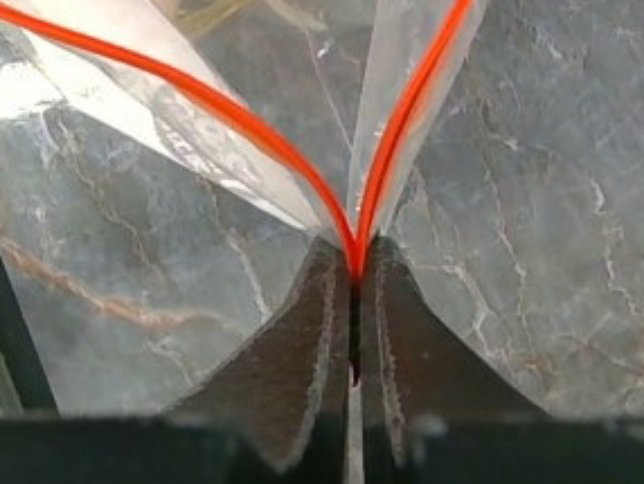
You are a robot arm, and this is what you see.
From the lens, the surface at (291, 361) is about 9.6 centimeters away.
The depth of the surface at (627, 5) is 31.8 centimeters.
The surface at (282, 73) has a depth from the camera of 31.3 centimeters.
The surface at (546, 88) sits 32.8 centimeters from the camera.
Of the surface at (336, 244) and the surface at (555, 91), the shallower in depth is the surface at (336, 244).
